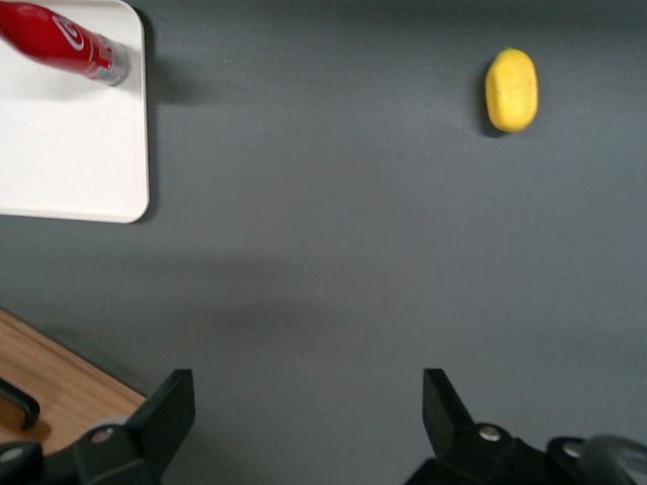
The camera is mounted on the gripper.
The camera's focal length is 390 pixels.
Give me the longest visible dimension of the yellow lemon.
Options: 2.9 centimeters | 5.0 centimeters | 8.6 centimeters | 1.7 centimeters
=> 8.6 centimeters
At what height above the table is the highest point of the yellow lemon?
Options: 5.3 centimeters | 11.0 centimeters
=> 5.3 centimeters
